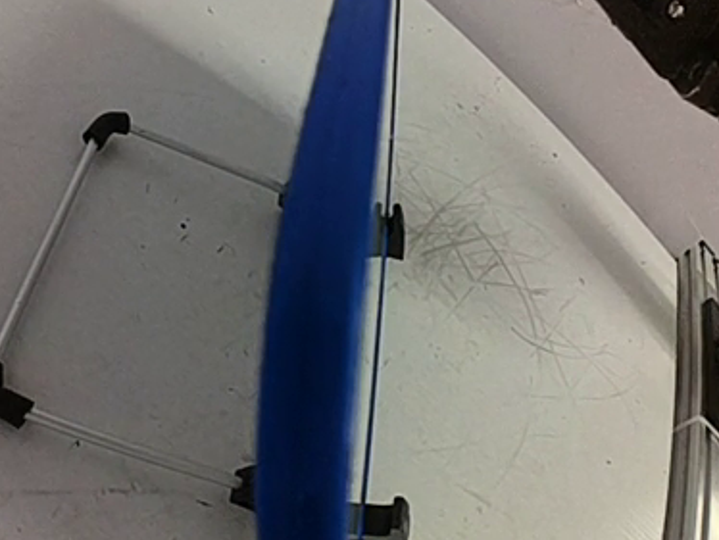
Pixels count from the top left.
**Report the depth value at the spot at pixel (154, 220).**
29 cm

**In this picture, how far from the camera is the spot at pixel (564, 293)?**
48 cm

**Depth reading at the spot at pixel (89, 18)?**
33 cm

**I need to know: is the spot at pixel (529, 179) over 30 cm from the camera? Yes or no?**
Yes

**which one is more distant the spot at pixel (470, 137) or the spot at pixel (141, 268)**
The spot at pixel (470, 137)

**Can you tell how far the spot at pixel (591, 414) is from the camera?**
41 cm

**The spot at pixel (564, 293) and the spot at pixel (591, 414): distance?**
10 cm

